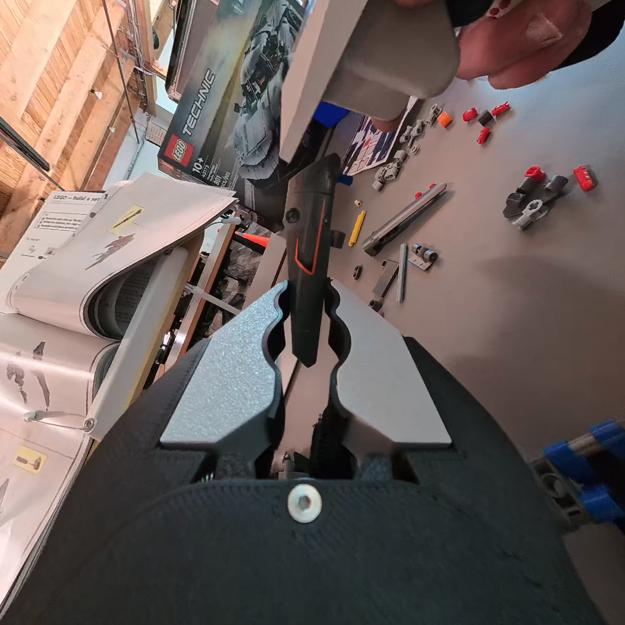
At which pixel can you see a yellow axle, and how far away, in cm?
[356,228], 32.1 cm

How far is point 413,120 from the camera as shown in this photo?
1.014 ft

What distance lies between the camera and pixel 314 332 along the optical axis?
5.23 inches

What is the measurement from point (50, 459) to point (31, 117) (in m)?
5.995

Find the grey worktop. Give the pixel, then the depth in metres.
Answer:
[512, 339], 0.148 metres

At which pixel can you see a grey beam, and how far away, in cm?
(403, 219), 24.5 cm

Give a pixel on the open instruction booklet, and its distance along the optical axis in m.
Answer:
[95,267], 0.277 m

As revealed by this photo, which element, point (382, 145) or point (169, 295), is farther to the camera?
point (382, 145)

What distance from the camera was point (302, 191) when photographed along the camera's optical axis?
0.388ft

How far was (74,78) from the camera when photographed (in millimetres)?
4306

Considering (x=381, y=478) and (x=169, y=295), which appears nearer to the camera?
(x=381, y=478)

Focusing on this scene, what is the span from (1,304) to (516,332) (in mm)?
567

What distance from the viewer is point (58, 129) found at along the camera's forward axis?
4298 millimetres

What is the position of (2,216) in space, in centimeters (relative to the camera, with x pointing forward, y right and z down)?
(408.7, -469.4, -144.7)

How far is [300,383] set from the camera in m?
0.312

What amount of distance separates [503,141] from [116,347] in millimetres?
376

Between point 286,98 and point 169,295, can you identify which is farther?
point 169,295

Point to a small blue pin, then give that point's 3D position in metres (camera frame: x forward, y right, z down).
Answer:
[344,178], at (0.128, 0.015, -0.062)

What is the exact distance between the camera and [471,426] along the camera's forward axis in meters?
0.067

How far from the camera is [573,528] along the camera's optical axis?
0.308 ft

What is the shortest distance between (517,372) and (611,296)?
49 mm

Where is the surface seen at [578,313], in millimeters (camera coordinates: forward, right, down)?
(129, 121, 1)
